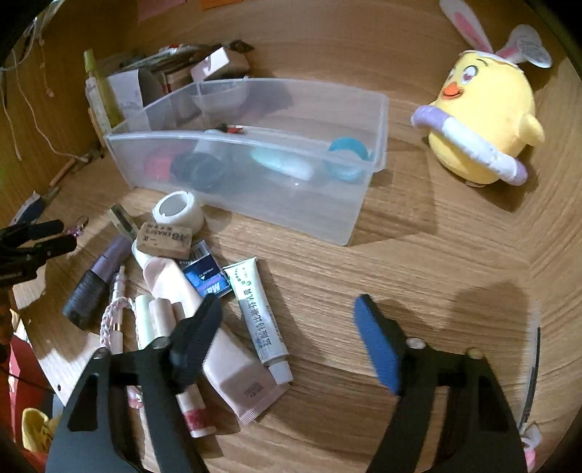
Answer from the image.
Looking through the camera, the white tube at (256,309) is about 12.1 centimetres away.
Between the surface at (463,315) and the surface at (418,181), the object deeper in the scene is the surface at (418,181).
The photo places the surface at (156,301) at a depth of 11.3 centimetres.
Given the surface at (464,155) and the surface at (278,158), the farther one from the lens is the surface at (464,155).
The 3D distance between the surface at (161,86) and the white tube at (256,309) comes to 36.7 centimetres.
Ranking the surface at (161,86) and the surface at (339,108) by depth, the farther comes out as the surface at (161,86).
